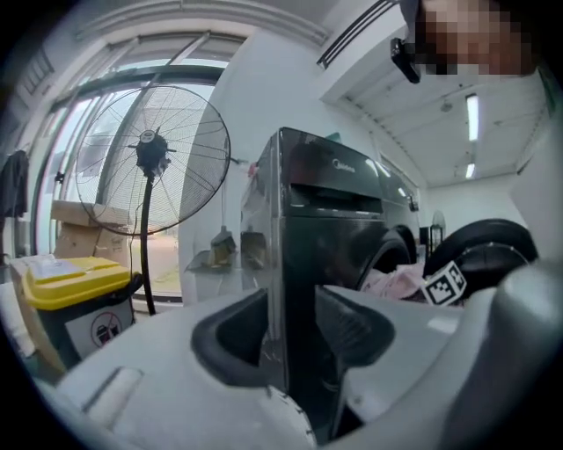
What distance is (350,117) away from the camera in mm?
1578

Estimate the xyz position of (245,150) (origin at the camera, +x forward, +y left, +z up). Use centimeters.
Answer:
(89.8, 31.0, 54.5)

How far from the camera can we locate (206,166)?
0.765 meters

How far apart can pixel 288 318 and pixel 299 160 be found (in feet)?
0.675

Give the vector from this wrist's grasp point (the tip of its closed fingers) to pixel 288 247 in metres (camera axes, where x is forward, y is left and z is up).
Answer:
(0.044, 0.006, 0.025)

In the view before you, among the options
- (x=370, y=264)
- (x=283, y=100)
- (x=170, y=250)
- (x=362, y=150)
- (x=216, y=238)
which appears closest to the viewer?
(x=370, y=264)

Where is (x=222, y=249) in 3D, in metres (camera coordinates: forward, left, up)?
(0.654, 0.344, -0.138)

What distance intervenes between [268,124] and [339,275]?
125.9 centimetres

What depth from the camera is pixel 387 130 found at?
6.206 ft

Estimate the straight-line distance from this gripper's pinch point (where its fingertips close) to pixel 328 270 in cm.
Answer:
8.2

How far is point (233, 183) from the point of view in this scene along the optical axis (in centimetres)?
84.8

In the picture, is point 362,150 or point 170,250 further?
point 362,150

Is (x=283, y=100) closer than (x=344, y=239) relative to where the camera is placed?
No

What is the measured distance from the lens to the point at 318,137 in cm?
18.3

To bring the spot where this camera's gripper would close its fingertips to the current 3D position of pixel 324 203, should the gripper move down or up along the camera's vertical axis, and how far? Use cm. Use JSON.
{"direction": "up", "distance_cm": 8.1}

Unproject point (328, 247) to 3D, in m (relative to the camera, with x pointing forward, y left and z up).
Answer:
(0.176, -0.057, -0.033)

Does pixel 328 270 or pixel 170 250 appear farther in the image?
pixel 170 250

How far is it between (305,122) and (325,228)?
57.36 inches

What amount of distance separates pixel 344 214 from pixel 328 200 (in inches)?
1.37

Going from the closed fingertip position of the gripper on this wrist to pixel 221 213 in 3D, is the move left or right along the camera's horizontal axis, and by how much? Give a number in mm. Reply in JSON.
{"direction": "left", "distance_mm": 431}

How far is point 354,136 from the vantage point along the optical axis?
1552 mm

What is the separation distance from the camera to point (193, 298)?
26.64 inches

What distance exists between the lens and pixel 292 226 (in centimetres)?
15.7

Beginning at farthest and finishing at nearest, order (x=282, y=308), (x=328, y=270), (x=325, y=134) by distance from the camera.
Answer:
1. (x=325, y=134)
2. (x=328, y=270)
3. (x=282, y=308)

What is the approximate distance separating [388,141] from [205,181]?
323.9 centimetres

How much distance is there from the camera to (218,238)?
63.9 centimetres

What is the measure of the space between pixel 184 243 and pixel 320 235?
33.71 inches
